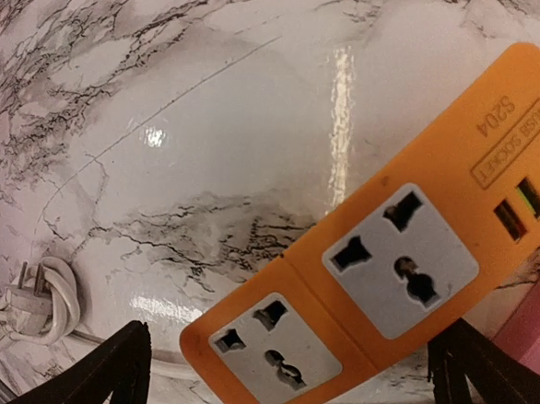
1. lateral offset of the orange power strip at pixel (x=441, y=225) from the gripper fingers? Tell me briefly.
3.8 cm right or so.
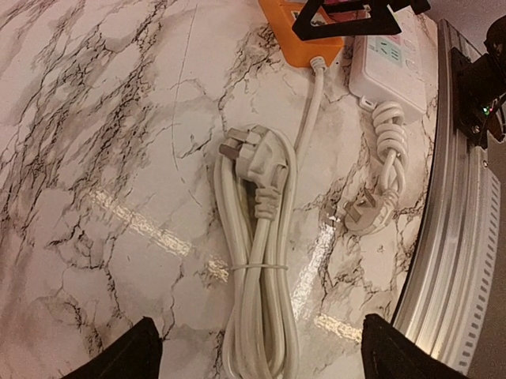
2. lateral offset of the orange socket block from the gripper fingers? Tell me briefly.
1.9 cm right or so.
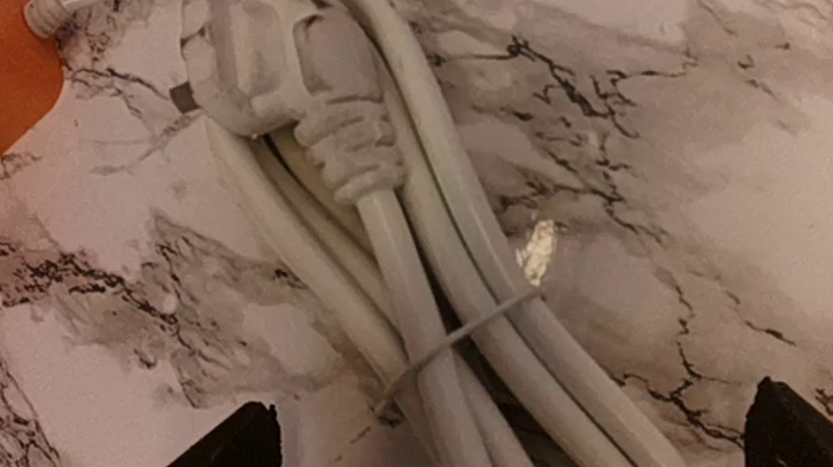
3. lateral offset of the orange power strip from the gripper fingers? Tell me briefly.
13.8 cm left or so.
